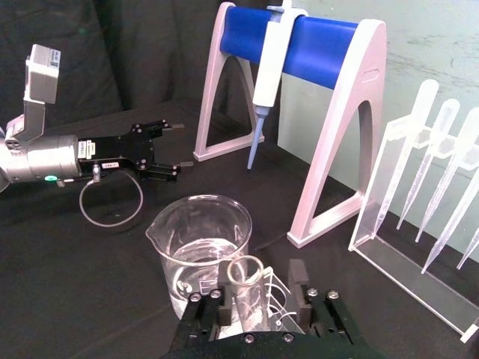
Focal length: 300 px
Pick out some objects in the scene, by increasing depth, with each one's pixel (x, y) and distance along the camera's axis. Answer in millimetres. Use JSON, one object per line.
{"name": "plastic dropper", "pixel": [448, 111], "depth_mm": 262}
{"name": "plastic dropper", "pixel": [426, 93], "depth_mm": 272}
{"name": "white pipette", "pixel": [464, 199], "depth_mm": 277}
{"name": "clear acrylic rack", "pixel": [456, 310], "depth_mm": 328}
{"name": "glass beaker", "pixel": [191, 235], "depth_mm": 340}
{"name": "white pipette", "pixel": [278, 31], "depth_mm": 354}

